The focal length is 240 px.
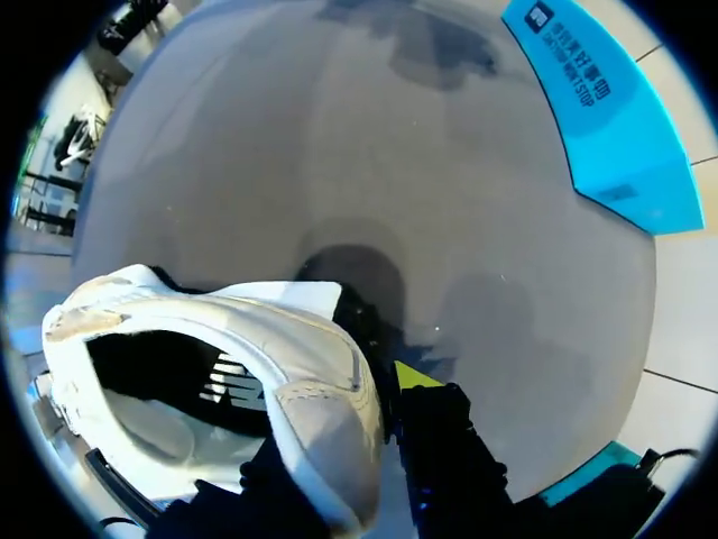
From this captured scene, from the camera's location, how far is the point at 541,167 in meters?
0.16

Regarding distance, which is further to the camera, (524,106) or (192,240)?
(524,106)

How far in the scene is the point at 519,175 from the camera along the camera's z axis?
0.507 ft

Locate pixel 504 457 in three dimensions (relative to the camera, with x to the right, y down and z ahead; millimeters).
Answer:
(130, 182, 157)

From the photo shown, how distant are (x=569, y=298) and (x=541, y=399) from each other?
0.321 ft

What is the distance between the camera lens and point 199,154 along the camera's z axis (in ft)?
0.44

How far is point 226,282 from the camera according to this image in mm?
137

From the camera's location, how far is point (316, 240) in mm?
142

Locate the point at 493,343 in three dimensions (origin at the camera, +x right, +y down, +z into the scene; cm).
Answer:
(8.7, 4.9, 15.3)

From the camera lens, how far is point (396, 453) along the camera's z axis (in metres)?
0.15

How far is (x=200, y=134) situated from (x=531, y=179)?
0.935 ft

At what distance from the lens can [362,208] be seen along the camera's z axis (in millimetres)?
144

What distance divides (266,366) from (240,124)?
180 millimetres

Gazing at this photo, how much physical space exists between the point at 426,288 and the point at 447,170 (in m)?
0.08

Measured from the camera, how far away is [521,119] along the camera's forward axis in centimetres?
15.6

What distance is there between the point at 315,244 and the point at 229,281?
0.07 metres

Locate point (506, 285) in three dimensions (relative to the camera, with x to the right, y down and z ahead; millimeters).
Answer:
(96, 7, 153)

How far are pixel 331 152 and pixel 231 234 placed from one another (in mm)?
87

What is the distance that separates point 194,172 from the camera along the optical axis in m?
0.13
